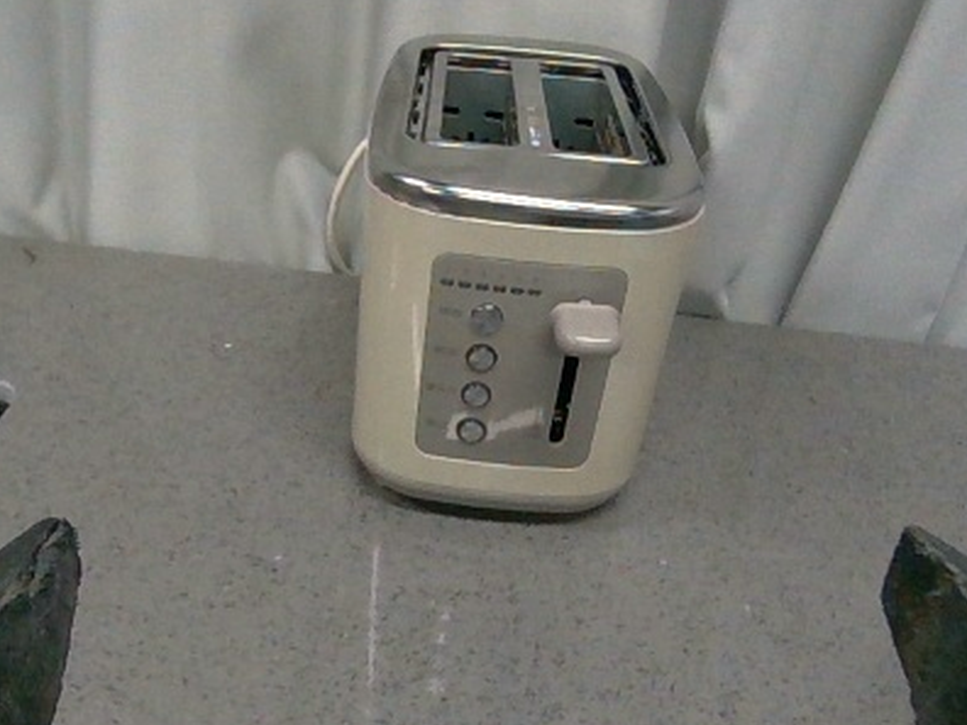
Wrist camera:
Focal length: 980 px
Q: In which direction and by how much should the end effector translate sideways to align with the cream toaster seen at (533, 191)?
a: 2.1 in to the right b: 2.1 in to the left
A: a
Q: Estimate how much forward motion is left before the fingertips come level with the cream toaster seen at (533, 191).
a: 8.4 in b: 24.9 in c: 17.4 in d: 12.1 in
A: d
